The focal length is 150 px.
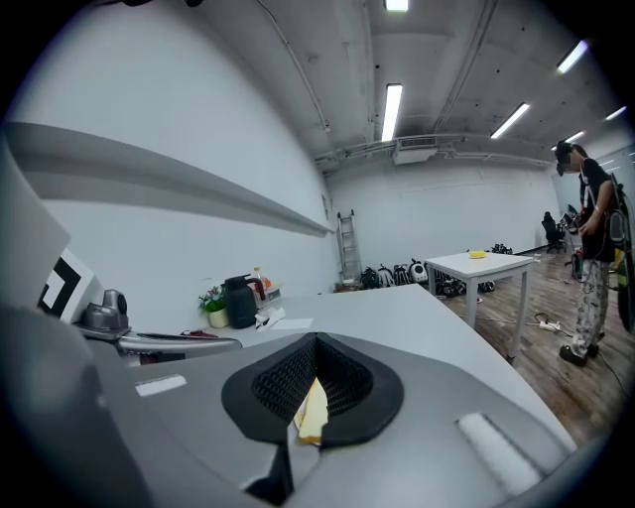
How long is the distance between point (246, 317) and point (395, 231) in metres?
3.22

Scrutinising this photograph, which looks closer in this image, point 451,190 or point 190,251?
point 190,251

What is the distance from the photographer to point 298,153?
5.896 ft

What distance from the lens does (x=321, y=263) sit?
2.36 metres

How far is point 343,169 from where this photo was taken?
10.965 feet

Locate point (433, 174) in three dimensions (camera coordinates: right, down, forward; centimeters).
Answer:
(262.0, -184.7, 268.3)

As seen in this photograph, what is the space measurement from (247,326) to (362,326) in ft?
1.45

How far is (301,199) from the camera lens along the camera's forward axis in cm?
161.6

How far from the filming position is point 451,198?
100.69 inches

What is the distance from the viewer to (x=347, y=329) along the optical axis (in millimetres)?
428

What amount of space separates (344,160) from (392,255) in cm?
239.4

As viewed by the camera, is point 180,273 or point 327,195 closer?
point 180,273

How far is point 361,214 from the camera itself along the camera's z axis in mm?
3236

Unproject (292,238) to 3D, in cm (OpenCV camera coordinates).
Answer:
(-27.5, -17.3, 156.4)

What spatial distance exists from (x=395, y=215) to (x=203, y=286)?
3413 millimetres

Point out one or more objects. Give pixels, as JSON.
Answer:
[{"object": "bread", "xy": [312, 418]}]

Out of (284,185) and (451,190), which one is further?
(451,190)

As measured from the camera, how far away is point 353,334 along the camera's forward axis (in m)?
0.39
